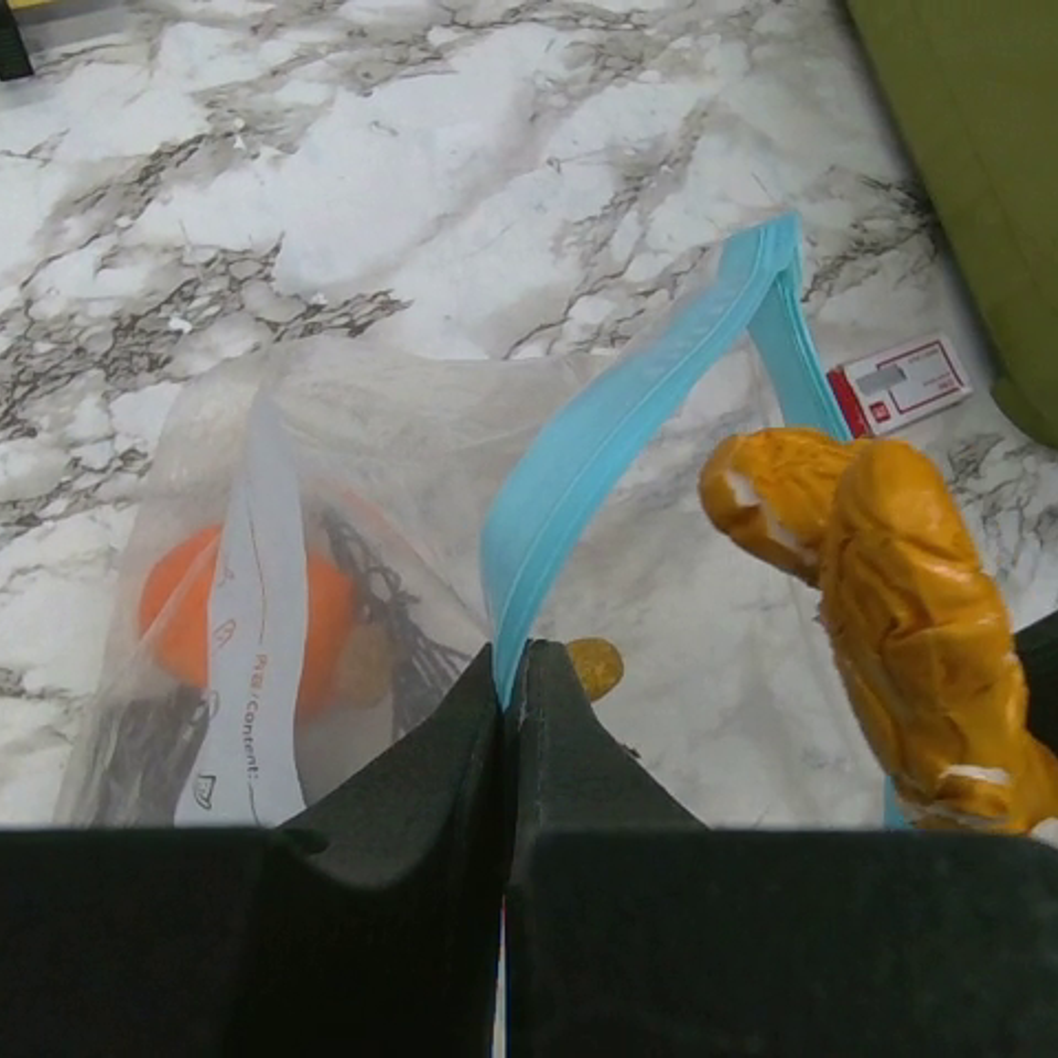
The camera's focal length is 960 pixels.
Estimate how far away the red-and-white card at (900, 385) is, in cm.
46.1
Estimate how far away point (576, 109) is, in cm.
44.9
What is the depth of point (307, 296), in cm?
38.8
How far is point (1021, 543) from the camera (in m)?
0.475
